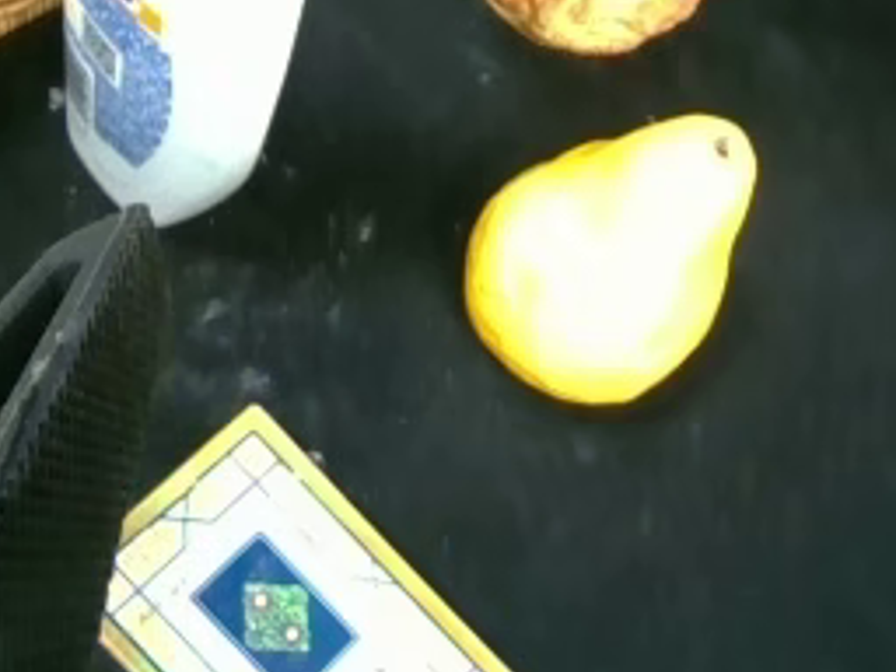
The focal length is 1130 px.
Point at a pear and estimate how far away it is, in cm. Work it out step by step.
Pixel: (603, 264)
Endpoints: (558, 400), (637, 128)
Span in the image = sqrt((637 - 558)^2 + (400 - 128)^2) = 283 px
Physical span ≈ 7.5 cm
Depth = focal length * physical span / span in the image = 1130 * 7.5 / 283 = 29.9 cm
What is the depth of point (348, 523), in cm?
27.4
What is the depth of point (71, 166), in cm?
30.0
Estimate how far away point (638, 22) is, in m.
0.351
